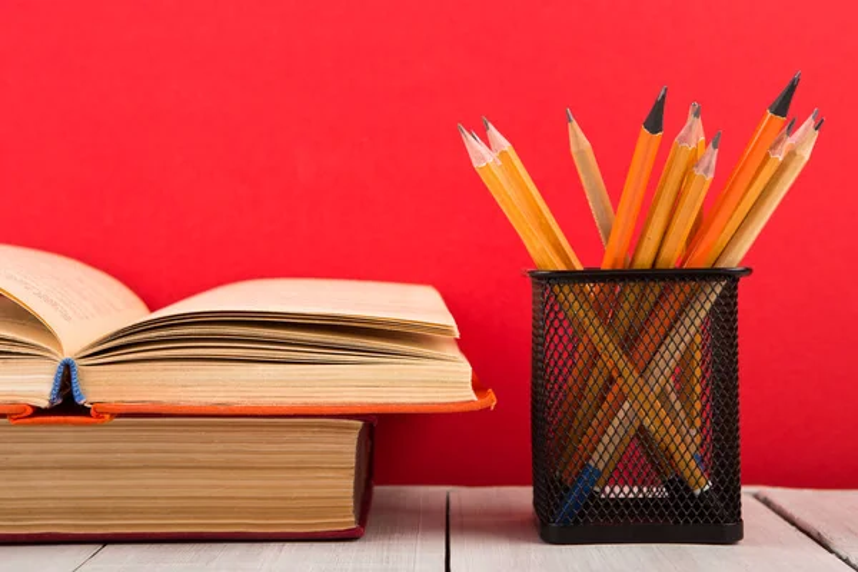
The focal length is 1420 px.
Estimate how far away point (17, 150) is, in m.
0.658
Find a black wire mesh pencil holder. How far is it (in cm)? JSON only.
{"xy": [637, 406], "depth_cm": 52.3}
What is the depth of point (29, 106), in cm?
65.9
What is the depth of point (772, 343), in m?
0.647
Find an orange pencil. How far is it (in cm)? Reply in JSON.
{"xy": [741, 176], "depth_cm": 51.0}
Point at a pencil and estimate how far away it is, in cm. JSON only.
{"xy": [697, 312], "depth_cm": 52.4}
